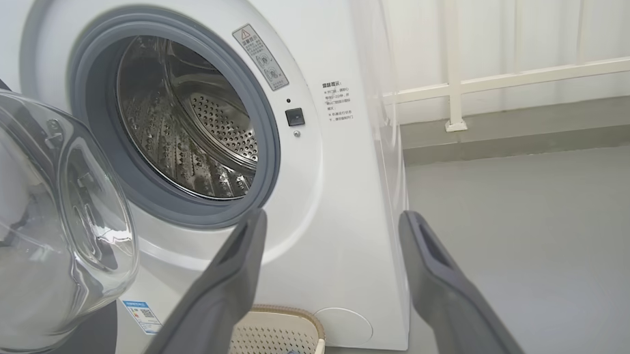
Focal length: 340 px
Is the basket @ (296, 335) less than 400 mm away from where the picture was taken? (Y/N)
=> N
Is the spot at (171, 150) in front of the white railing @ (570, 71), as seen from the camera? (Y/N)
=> Y
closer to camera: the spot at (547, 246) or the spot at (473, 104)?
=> The spot at (547, 246)
